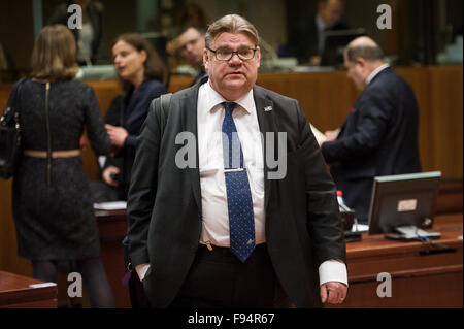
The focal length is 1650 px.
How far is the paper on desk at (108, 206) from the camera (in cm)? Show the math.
Opposite edges: (93, 207), (126, 205)
Physical span ≈ 19.4 cm
Apparent span = √((126 − 93)² + (207 − 205)²) = 33 px
Depth = focal length × physical span / apparent span = 1650 × 19.4 / 33 = 970.0 cm
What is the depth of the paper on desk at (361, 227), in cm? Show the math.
Opposite edges: (352, 227), (369, 227)
Physical span ≈ 9.0 cm
Apparent span = 369 − 352 = 17 px
Depth = focal length × physical span / apparent span = 1650 × 9.0 / 17 = 873.5 cm
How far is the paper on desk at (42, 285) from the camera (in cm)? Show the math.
Opposite edges: (29, 286), (56, 283)
Physical span ≈ 11.5 cm
Apparent span = √((56 − 29)² + (286 − 283)²) = 27 px
Depth = focal length × physical span / apparent span = 1650 × 11.5 / 27 = 702.8 cm
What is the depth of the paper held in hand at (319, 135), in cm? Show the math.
Opposite edges: (310, 123), (322, 142)
Physical span ≈ 13.4 cm
Apparent span = √((322 − 310)² + (142 − 123)²) = 22 px
Depth = focal length × physical span / apparent span = 1650 × 13.4 / 22 = 1005.0 cm
